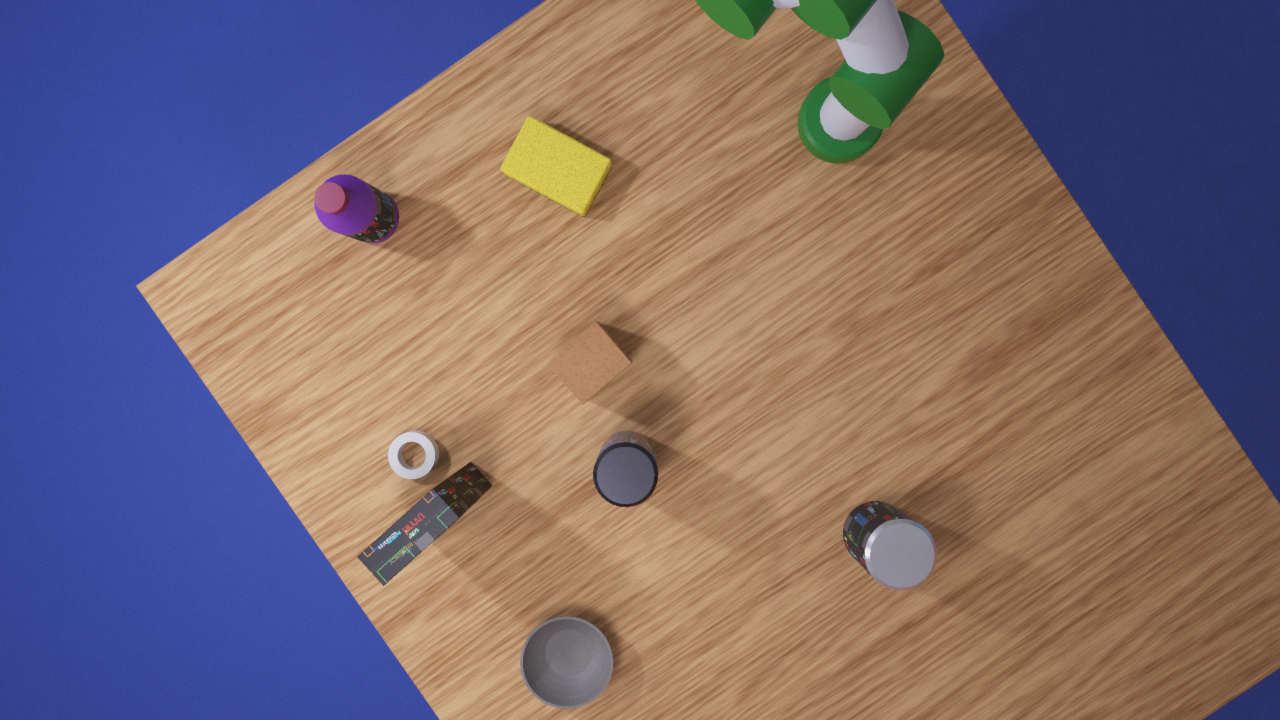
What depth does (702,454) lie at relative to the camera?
1.02m

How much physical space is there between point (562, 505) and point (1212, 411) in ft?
2.46

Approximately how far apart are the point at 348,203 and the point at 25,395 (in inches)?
52.67

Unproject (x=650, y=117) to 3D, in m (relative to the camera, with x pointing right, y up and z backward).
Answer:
(0.012, 0.275, -1.008)

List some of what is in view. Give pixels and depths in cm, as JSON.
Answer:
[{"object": "can", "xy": [626, 469], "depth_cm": 89.5}, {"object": "sponge", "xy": [556, 166], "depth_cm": 97.6}]

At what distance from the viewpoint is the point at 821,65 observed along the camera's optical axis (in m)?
1.01

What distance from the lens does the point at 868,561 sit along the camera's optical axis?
0.91 metres

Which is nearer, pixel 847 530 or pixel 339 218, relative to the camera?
pixel 339 218

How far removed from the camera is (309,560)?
180.4 centimetres

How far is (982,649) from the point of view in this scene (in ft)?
3.35

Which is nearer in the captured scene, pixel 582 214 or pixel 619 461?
pixel 619 461

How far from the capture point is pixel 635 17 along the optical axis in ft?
3.30

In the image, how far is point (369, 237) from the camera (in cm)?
96.6

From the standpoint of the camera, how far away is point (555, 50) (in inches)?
39.63

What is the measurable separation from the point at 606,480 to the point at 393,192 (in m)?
0.41

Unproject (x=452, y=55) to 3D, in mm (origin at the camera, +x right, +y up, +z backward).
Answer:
(-375, 609, -1779)

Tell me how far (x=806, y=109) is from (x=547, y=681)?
702 millimetres

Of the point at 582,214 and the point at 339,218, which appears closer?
the point at 339,218
